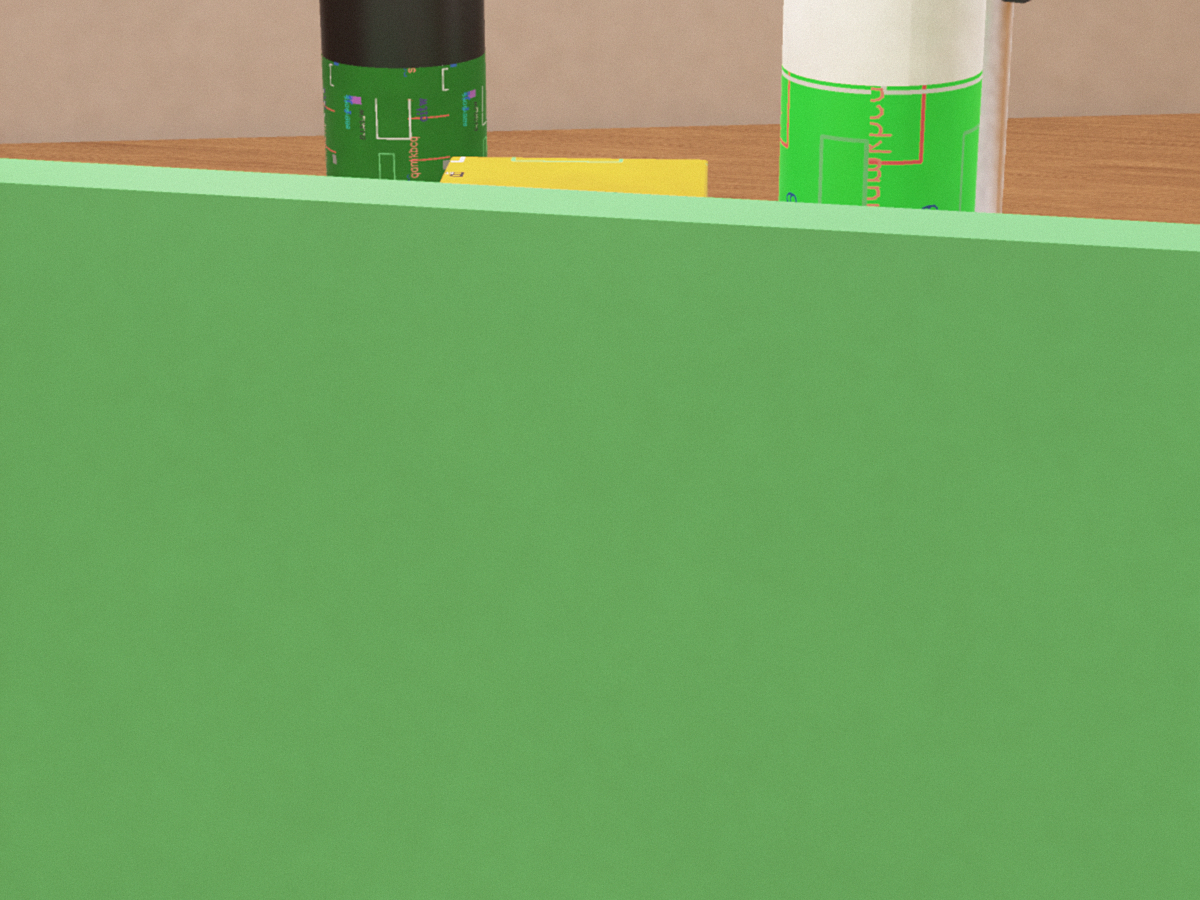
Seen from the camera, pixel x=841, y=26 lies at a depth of 102.5 centimetres.
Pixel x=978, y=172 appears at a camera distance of 123.2 centimetres.
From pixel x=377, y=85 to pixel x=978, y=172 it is 32.6 centimetres.
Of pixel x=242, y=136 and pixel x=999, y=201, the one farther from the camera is pixel x=242, y=136.
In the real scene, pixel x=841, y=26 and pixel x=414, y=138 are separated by 20.5 centimetres, point to point.
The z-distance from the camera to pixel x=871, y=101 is 103.1 centimetres.
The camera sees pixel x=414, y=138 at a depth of 110.1 centimetres.
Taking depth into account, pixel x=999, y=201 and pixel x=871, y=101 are 23.7 centimetres apart.
